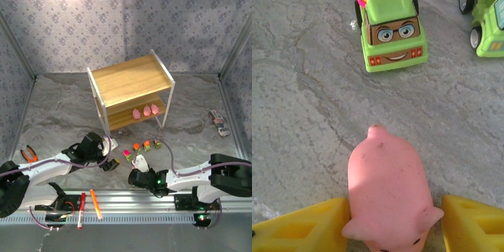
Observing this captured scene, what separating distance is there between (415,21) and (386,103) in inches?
1.52

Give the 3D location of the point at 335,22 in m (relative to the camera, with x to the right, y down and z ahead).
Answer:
(-0.023, -0.057, 0.121)

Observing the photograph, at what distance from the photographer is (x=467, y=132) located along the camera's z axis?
10.1 cm

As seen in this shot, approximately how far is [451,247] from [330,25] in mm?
120

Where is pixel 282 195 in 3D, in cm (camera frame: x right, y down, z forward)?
(-4.3, 3.1, 10.1)

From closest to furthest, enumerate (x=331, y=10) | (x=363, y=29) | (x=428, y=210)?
(x=428, y=210) < (x=363, y=29) < (x=331, y=10)

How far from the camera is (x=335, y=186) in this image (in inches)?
3.95

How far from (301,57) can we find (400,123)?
63mm

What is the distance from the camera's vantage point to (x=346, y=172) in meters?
0.101

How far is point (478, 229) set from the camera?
0.202 ft

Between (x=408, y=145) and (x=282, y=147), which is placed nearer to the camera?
(x=408, y=145)

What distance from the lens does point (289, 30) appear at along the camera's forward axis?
12.2cm

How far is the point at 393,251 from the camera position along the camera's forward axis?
0.239 feet

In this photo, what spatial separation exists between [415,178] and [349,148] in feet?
0.130

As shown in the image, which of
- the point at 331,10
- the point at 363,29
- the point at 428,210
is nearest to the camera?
the point at 428,210

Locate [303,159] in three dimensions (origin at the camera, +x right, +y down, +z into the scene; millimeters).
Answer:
(-35, 16, 105)

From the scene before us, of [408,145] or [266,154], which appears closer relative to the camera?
[408,145]

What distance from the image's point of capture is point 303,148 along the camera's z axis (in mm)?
106

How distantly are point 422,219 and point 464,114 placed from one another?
56 mm

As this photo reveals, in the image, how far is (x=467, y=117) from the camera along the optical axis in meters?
0.102

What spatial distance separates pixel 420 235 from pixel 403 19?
80 mm

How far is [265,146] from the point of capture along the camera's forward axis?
0.353 ft

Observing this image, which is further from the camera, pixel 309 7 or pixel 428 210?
pixel 309 7
